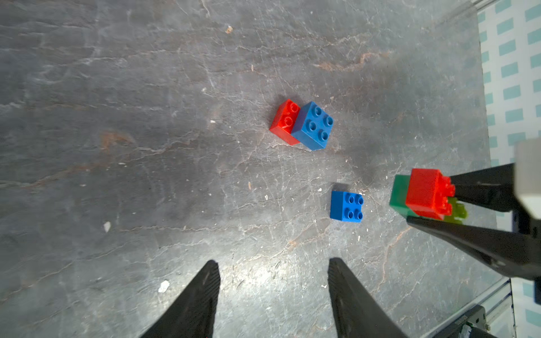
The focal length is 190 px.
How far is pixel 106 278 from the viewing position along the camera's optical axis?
13.2 centimetres

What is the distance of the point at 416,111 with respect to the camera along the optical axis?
343 millimetres

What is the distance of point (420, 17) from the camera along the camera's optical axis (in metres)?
0.38

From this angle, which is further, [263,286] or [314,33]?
[314,33]

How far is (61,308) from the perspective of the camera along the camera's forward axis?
121 mm

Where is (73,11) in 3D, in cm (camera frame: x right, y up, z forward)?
(-14.2, 10.3, 13.5)

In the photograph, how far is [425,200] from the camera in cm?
15.1

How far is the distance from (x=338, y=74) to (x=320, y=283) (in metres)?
0.25

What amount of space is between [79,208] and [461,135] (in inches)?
25.23

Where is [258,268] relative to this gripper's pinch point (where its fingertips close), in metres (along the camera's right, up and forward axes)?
(-0.013, -0.044, 0.088)

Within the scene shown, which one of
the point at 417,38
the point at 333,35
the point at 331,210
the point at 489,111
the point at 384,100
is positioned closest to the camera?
the point at 331,210

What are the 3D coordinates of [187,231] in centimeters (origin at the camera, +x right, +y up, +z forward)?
(-7.0, -5.2, 15.8)

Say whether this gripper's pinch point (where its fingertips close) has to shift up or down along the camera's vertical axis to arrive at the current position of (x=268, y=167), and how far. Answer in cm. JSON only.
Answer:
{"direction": "up", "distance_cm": 4.8}

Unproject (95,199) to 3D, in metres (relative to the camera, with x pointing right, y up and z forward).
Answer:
(-0.124, -0.023, 0.133)

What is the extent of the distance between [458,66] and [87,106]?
0.68 metres

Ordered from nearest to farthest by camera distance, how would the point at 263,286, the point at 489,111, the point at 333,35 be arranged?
the point at 263,286 < the point at 333,35 < the point at 489,111

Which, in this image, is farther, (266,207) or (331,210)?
(331,210)

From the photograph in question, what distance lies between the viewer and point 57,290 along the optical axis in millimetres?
121

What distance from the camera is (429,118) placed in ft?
1.19

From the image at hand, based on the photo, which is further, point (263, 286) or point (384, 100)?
point (384, 100)

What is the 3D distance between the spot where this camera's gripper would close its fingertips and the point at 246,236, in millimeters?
90

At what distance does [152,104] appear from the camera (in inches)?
6.03

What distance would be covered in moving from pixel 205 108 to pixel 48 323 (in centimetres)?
17.1

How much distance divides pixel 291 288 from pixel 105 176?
0.628 ft

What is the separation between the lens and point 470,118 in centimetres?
46.0

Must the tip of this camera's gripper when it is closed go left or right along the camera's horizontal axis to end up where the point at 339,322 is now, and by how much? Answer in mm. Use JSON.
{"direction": "right", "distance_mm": 29}

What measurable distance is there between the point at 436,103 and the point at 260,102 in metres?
0.39
